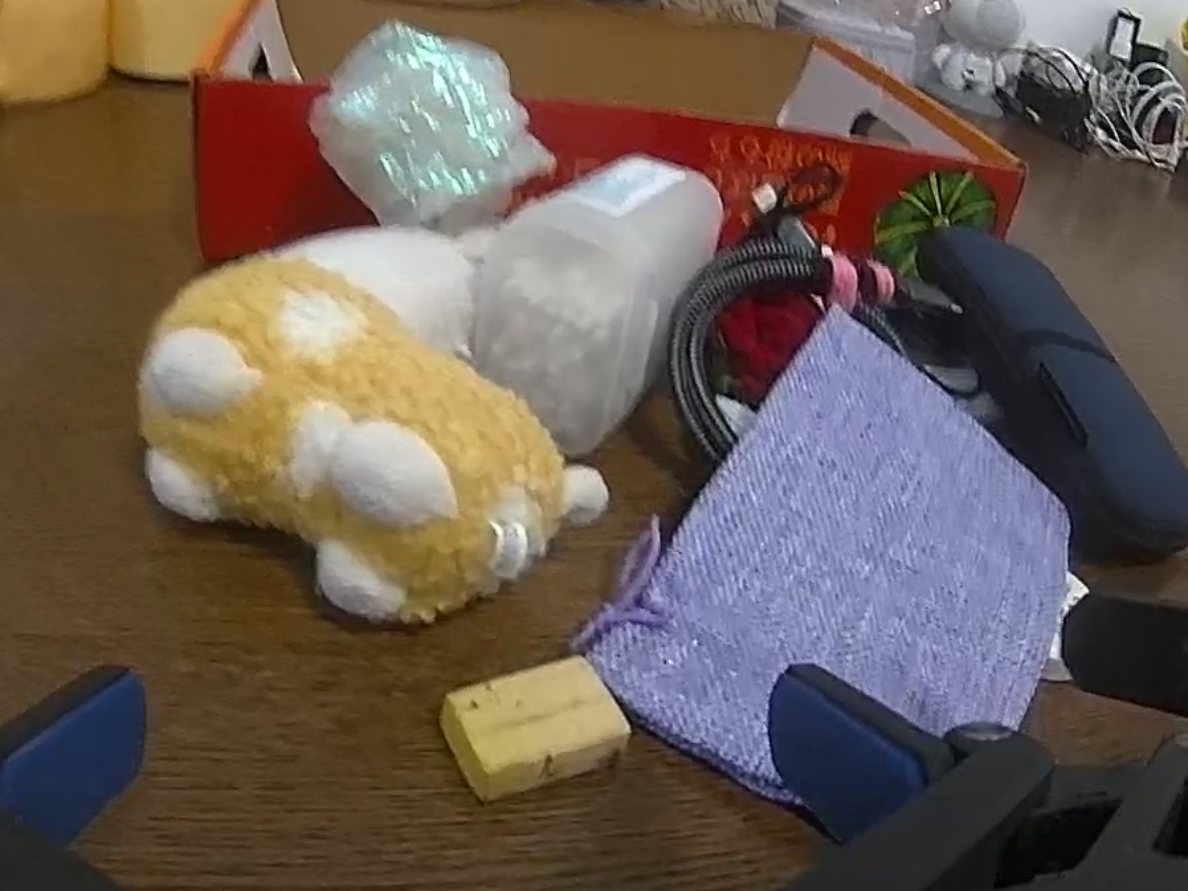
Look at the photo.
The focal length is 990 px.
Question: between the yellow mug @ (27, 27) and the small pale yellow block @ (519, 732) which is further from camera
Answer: yellow mug

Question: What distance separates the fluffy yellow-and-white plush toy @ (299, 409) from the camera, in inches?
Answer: 7.9

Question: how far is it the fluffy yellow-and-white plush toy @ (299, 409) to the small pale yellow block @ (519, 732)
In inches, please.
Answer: 3.1

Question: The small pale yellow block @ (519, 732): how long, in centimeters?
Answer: 3.3

